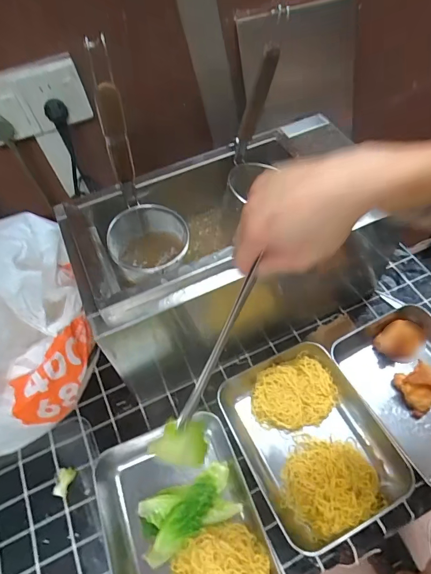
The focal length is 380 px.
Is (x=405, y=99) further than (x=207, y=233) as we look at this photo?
Yes

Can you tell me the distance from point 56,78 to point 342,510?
74.4 cm

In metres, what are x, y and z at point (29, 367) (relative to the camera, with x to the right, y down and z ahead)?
(-0.274, 0.119, 0.564)

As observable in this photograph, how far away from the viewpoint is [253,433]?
60.4 cm

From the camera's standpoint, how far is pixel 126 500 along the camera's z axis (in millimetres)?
571

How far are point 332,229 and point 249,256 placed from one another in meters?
0.074

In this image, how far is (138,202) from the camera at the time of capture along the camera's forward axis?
590mm

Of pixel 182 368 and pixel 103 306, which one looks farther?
pixel 182 368

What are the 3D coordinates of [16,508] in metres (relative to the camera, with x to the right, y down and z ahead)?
(-0.295, 0.329, 0.570)

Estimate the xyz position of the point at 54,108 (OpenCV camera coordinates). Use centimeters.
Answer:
(-25.1, -27.9, 60.0)

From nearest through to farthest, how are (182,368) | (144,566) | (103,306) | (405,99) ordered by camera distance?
(103,306)
(144,566)
(182,368)
(405,99)

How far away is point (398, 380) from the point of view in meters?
0.623

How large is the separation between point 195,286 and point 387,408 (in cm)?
38.7

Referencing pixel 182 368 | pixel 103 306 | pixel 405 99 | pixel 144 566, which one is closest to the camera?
pixel 103 306

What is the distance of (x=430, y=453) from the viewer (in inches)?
22.79

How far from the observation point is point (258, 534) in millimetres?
524

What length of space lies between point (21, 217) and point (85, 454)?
389 millimetres

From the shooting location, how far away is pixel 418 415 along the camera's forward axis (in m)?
0.603

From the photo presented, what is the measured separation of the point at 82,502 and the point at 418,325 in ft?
2.024

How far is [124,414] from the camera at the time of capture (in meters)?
0.635

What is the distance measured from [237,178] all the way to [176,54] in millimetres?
236

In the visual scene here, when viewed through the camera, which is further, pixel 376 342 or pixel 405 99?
pixel 405 99

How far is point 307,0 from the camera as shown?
693 mm
